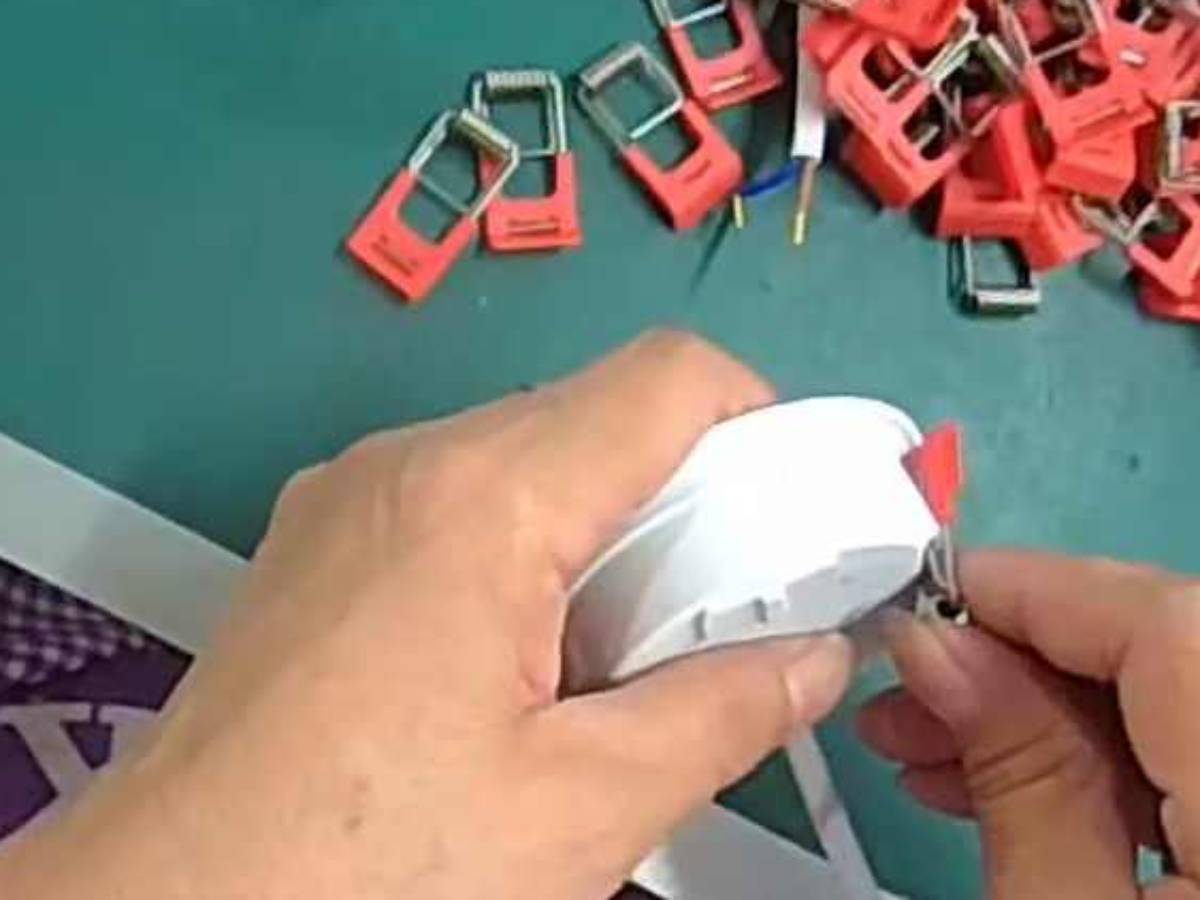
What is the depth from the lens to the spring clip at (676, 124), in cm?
31.7
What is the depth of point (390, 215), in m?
0.30
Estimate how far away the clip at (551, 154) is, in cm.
31.2
